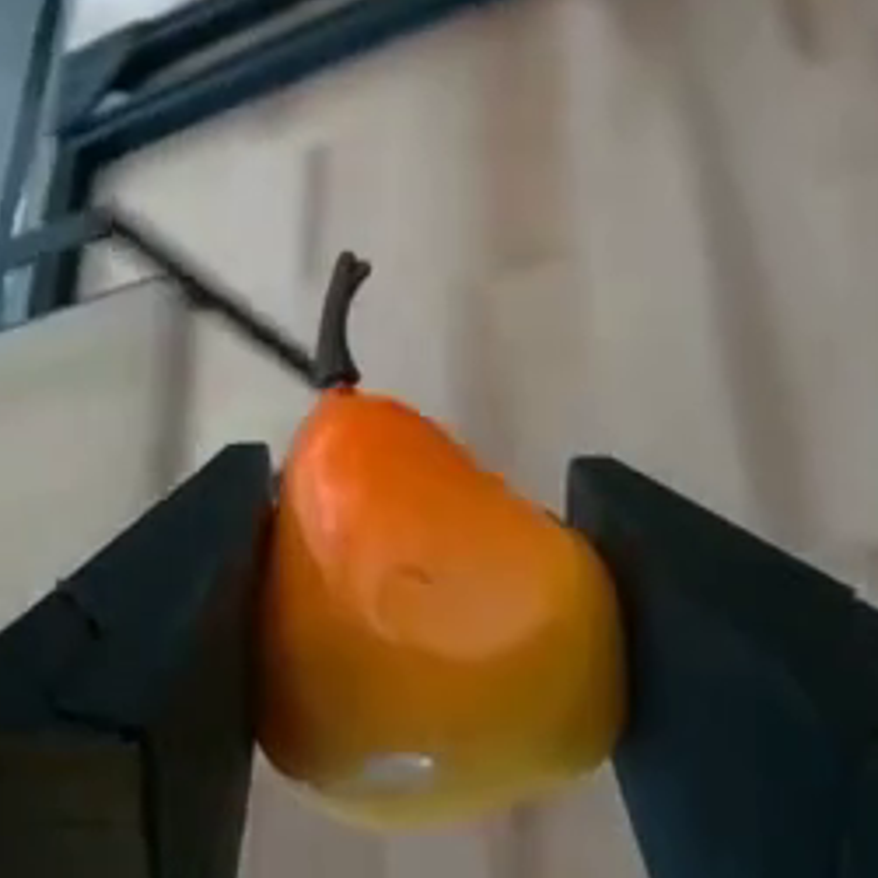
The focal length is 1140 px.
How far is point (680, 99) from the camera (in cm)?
44.0
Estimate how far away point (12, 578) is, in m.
0.311
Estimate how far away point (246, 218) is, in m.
0.551
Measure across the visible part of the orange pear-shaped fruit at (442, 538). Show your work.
Physical span ≈ 2.5 cm
Edges: (271, 538), (582, 538)
Apparent span = 582 - 271 = 311 px
